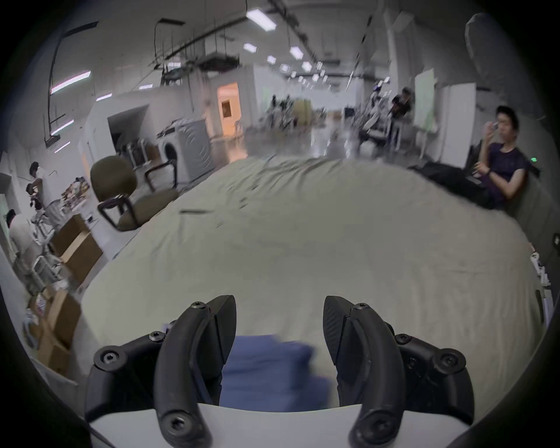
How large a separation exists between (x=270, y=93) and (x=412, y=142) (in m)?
5.267

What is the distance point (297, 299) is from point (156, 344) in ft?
0.857

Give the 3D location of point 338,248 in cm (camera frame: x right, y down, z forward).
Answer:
(13.7, 5.6, 37.2)

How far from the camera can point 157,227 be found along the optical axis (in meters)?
0.486

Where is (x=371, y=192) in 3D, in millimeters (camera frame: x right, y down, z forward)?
(358, -124, 581)

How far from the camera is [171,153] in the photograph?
187.6 cm

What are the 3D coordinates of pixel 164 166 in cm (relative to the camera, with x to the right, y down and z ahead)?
(-80.4, -40.7, 92.7)

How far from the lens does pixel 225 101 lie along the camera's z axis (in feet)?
17.755

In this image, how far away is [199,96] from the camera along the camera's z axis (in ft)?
16.595

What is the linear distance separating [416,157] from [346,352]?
457.5 cm

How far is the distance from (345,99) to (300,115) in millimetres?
1857

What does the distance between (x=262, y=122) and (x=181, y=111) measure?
356.5 centimetres

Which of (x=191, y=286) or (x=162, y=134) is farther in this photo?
(x=162, y=134)

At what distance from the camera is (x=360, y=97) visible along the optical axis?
453.8 cm

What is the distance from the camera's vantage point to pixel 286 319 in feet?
0.827

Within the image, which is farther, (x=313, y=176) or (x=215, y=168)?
(x=215, y=168)

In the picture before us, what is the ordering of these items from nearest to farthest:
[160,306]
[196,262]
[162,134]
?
[160,306] → [196,262] → [162,134]

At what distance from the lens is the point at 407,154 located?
2.941 metres

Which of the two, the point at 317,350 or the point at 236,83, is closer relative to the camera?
the point at 317,350

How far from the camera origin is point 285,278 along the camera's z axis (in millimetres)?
319

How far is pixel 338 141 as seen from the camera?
3.743m

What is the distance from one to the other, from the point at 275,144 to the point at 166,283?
4035 millimetres

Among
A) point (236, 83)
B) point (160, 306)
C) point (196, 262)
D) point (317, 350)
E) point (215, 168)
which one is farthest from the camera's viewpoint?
point (236, 83)
